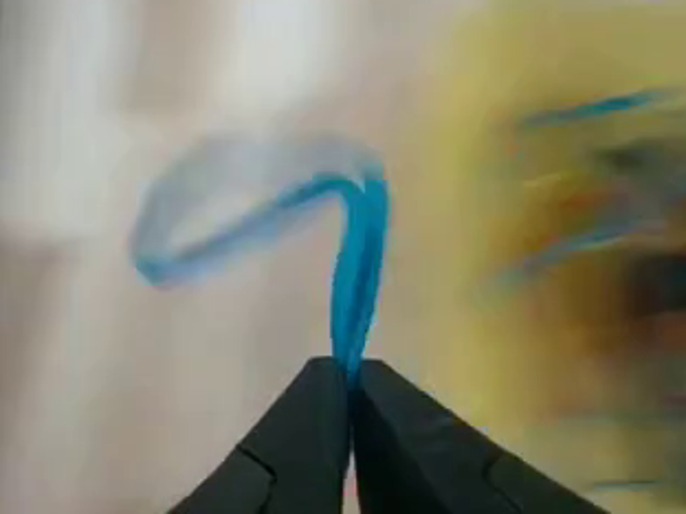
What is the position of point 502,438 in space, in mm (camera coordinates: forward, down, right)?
(270, 68, 59)

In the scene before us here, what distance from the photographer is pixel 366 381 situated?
0.322 feet

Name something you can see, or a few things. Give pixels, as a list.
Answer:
- blue rubber band [350, 249]

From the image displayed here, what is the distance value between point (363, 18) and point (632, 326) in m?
0.162

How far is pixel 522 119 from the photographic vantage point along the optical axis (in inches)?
11.70

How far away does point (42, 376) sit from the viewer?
0.796 feet

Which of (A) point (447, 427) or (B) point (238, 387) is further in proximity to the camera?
(B) point (238, 387)

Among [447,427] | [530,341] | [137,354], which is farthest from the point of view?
[530,341]

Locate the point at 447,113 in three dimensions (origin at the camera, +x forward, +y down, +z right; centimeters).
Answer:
(29.3, -5.8, 4.1)

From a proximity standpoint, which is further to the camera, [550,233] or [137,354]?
[550,233]

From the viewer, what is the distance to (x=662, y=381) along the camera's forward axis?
0.284 metres

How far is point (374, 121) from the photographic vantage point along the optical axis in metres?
0.286

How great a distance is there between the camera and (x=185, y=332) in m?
0.256

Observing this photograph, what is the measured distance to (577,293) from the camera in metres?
0.284

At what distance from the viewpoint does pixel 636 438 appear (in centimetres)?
27.8

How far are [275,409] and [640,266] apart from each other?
0.793 ft

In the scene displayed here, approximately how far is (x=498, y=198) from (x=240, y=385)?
0.407 feet

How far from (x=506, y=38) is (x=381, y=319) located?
5.20 inches
